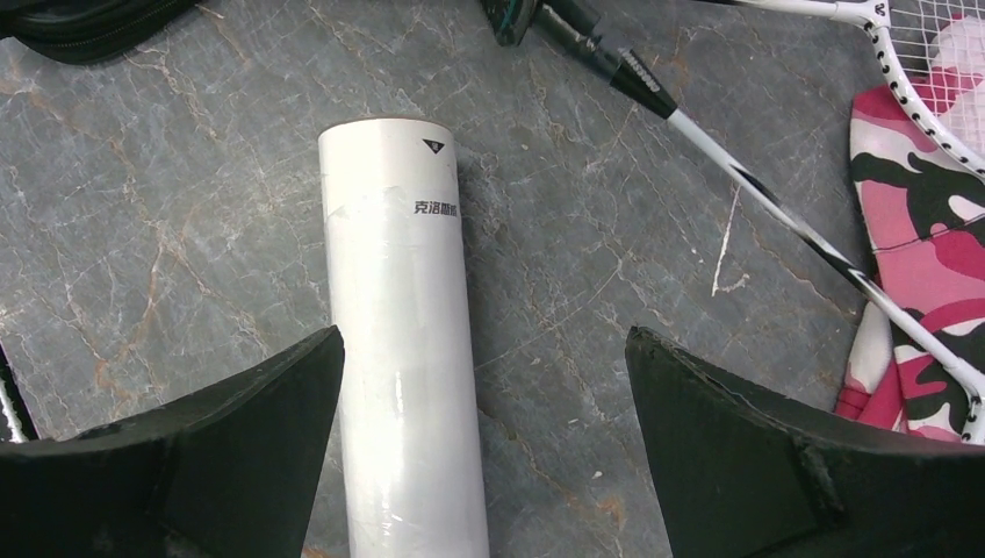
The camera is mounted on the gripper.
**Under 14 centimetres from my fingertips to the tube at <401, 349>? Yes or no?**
Yes

